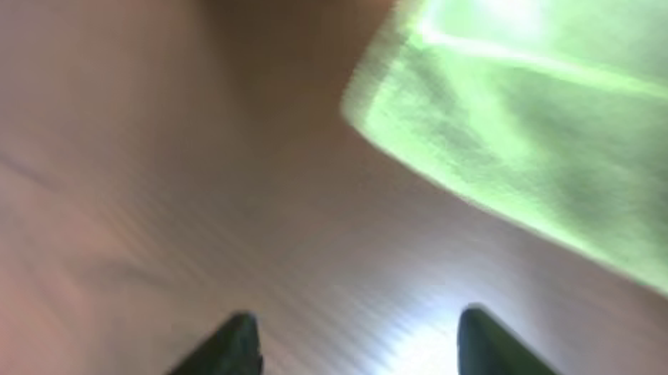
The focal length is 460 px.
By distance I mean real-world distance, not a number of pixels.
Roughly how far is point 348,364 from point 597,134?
0.135 meters

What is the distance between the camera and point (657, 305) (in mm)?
144

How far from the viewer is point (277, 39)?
23.4cm

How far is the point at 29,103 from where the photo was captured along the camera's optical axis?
369 millimetres

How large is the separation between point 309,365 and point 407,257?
71mm

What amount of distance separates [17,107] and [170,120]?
192 millimetres

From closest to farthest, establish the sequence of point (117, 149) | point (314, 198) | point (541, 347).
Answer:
1. point (541, 347)
2. point (314, 198)
3. point (117, 149)

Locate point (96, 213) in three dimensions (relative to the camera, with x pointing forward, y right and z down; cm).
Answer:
(31.1, -15.7, 1.7)

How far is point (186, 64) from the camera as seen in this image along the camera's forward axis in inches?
10.66

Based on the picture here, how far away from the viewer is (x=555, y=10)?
149mm

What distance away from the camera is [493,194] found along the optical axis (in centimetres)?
16.0

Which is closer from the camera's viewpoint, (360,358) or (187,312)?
(360,358)

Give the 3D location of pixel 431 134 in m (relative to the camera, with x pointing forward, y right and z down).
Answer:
(0.171, 0.037, -0.020)

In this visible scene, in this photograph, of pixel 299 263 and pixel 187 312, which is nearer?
pixel 299 263

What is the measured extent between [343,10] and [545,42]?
9.7cm

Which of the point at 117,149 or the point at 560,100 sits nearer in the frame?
the point at 560,100

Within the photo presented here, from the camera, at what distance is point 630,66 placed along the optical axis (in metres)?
0.139

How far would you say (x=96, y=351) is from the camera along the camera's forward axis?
0.303 metres

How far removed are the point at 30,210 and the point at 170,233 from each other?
0.533 ft

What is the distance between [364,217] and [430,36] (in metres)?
0.080

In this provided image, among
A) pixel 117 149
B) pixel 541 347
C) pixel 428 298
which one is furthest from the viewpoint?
pixel 117 149

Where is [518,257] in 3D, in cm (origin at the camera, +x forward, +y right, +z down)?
(16.7, 6.7, 2.5)

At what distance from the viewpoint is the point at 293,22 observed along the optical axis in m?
0.230
